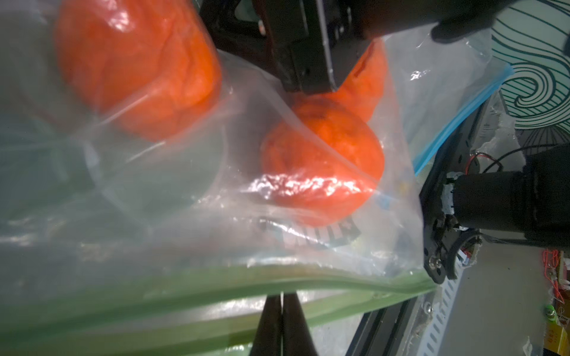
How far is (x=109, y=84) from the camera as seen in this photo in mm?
70

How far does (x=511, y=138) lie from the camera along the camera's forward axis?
1.225 ft

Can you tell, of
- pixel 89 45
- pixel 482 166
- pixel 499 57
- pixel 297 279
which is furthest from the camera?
pixel 499 57

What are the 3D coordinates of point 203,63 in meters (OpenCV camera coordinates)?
(-0.033, -0.046, 0.084)

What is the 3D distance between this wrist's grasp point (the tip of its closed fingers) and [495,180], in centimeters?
26.6

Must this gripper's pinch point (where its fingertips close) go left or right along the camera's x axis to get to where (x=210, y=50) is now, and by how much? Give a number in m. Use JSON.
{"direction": "left", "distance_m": 0.032}

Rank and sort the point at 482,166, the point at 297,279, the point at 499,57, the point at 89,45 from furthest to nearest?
the point at 499,57
the point at 482,166
the point at 297,279
the point at 89,45

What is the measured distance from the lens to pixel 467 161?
0.28 m

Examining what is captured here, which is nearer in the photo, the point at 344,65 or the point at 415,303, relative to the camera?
the point at 344,65

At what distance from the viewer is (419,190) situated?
24.1 cm

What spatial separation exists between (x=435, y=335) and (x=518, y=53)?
44.5 cm

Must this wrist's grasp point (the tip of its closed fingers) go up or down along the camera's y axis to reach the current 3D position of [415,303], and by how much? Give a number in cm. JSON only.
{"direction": "down", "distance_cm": 7.7}

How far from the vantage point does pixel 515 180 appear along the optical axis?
0.671 ft

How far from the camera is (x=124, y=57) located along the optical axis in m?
0.07

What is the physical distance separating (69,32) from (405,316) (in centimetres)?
30.3

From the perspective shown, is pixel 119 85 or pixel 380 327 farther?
pixel 380 327

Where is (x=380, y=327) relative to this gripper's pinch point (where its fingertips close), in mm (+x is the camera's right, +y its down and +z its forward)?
(95, 84, 97)

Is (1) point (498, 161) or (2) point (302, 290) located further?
(1) point (498, 161)

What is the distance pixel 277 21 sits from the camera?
0.221ft

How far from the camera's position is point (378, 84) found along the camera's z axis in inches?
4.89

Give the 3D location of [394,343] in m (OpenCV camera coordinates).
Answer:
(0.112, 0.153, 0.198)

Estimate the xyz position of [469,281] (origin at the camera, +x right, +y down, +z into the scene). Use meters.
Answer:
(0.260, 0.132, 0.276)

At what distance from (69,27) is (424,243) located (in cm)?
30.1

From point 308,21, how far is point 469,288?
1.239 feet

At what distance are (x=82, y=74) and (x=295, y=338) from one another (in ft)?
0.35

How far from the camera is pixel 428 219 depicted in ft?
0.77
